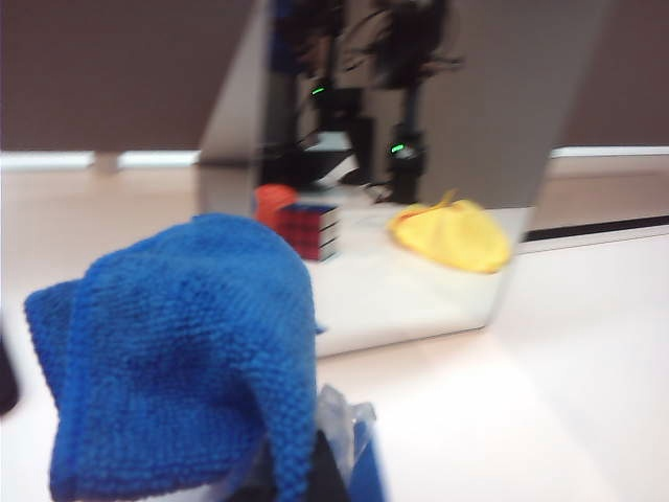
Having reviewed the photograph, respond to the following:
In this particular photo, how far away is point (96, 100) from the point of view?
1.133 ft

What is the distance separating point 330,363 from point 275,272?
198 mm

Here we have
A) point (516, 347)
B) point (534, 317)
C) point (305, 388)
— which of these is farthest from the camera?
point (534, 317)

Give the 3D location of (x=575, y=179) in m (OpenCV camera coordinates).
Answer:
(0.285, -0.089, 0.585)

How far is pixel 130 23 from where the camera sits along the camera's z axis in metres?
0.316

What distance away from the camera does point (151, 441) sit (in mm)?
104

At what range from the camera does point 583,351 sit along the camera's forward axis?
380 mm

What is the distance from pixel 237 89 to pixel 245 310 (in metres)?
0.150

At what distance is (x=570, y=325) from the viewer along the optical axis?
39.7 cm

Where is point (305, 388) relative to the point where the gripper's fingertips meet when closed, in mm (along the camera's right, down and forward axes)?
(1, -10, 4)

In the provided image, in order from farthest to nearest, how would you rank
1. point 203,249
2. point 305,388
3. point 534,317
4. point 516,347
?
point 534,317 → point 516,347 → point 203,249 → point 305,388

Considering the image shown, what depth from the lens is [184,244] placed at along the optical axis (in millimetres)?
135

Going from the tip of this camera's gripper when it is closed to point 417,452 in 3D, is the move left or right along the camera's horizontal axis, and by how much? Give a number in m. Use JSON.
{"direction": "right", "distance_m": 0.054}

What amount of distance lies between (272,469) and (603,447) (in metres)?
0.319

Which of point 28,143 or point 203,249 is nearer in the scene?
point 203,249

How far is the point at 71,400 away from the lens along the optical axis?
0.106 meters

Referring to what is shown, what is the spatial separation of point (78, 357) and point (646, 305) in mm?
477

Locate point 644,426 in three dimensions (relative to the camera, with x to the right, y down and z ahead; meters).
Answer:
(0.216, 0.125, 0.342)

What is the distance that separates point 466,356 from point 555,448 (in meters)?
0.080

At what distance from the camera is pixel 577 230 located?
503 millimetres

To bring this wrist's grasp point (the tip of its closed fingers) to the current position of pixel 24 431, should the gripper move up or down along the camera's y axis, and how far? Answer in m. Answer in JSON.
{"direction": "down", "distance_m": 0.054}

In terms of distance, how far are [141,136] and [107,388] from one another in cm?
31.5

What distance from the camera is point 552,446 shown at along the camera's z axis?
0.312 m

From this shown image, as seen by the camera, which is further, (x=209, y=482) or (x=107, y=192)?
(x=107, y=192)

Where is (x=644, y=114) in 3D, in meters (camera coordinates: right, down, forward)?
(0.388, -0.177, 0.614)

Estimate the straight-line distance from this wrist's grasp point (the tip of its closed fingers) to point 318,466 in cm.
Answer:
1.4

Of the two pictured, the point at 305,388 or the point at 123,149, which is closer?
the point at 305,388
